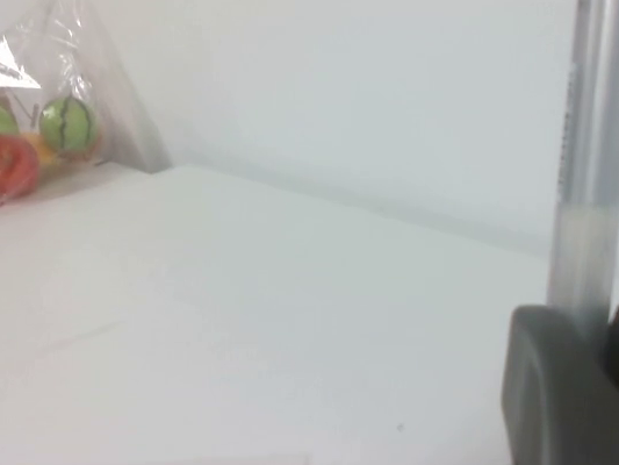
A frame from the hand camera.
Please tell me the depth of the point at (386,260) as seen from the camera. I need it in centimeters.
48.8 cm.

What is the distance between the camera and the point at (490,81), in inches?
18.6 in.

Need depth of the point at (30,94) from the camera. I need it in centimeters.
77.2 cm.

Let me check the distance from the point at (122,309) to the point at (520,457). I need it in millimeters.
392 mm.

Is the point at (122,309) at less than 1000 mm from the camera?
Yes.

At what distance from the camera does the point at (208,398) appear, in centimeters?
36.1 cm.

